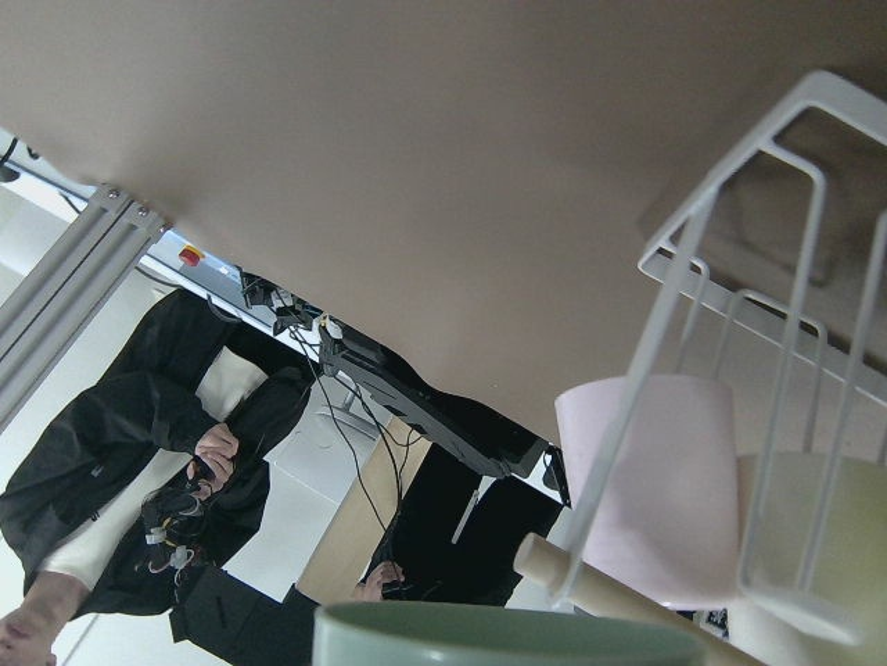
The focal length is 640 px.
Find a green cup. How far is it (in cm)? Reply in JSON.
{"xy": [574, 641], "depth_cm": 17.3}
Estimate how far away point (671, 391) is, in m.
0.252
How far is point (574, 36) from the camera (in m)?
0.242
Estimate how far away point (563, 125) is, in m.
0.284
